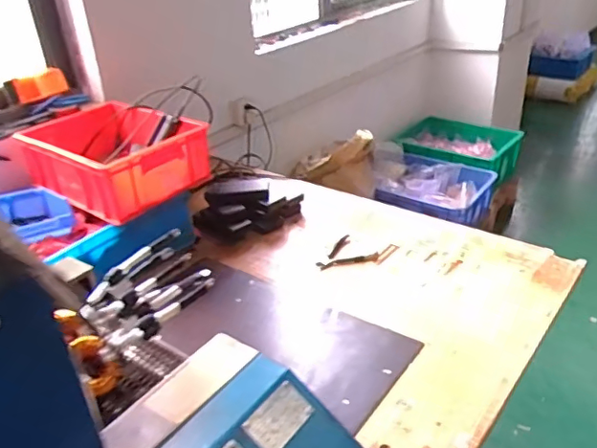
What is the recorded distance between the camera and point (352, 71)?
2315mm

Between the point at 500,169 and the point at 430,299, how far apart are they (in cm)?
161.6

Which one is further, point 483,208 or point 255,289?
point 483,208

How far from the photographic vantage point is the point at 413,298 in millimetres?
1135

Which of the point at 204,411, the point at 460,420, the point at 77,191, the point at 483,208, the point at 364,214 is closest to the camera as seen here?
the point at 204,411

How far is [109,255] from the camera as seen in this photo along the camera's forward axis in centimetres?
114.8

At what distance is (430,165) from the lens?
8.075 ft

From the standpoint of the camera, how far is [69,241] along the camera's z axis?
111.5cm

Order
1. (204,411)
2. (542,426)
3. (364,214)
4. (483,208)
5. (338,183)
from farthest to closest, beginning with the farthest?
(483,208) > (338,183) > (542,426) > (364,214) > (204,411)

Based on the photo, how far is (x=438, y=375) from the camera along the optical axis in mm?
936

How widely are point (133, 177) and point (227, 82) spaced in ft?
2.44

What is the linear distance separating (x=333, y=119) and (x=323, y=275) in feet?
3.89

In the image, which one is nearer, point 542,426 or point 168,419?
point 168,419

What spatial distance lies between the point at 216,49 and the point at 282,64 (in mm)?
322

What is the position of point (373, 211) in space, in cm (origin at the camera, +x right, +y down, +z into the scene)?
(19.3, -3.3, 140.3)

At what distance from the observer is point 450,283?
1168 mm

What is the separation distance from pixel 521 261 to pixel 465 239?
0.13 m

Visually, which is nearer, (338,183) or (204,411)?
(204,411)

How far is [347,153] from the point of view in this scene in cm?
197.1

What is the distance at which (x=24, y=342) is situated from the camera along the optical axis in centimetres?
42.4

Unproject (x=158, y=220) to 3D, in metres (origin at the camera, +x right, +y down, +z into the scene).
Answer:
(-0.316, -0.008, 1.200)

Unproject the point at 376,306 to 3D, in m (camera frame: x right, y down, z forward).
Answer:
(0.159, 0.170, 1.117)

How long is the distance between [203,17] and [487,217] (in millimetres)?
1513
